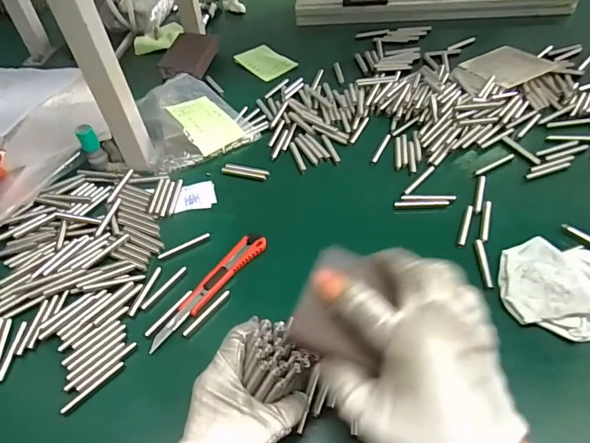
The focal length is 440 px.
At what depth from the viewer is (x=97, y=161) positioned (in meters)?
0.573

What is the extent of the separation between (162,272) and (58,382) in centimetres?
13.4

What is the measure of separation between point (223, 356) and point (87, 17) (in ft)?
1.180

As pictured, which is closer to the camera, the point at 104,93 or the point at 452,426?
the point at 452,426

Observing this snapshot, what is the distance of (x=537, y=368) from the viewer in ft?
1.203

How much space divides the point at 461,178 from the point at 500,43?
0.356 m

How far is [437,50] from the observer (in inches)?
28.67

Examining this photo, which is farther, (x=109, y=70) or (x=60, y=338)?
(x=109, y=70)

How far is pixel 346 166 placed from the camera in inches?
21.62

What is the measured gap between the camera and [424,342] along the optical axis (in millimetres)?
234

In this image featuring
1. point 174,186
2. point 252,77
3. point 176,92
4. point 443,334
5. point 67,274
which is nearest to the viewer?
point 443,334

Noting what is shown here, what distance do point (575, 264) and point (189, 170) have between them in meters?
0.436

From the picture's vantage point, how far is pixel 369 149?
0.563 metres

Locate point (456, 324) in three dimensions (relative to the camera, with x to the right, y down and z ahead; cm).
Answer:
(9.2, 5.8, 24.7)

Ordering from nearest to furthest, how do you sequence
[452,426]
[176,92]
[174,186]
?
[452,426]
[174,186]
[176,92]

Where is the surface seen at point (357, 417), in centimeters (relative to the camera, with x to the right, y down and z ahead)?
(3.4, 10.8, 23.9)

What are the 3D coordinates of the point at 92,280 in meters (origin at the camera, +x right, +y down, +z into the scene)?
(-0.208, 0.060, 0.445)

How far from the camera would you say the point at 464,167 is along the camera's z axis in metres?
0.527

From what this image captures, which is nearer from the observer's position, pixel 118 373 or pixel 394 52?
pixel 118 373

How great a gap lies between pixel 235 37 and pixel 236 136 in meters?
0.371

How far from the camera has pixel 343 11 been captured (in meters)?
0.813

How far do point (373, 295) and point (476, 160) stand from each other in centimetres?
34.9

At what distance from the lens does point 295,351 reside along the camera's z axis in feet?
1.016
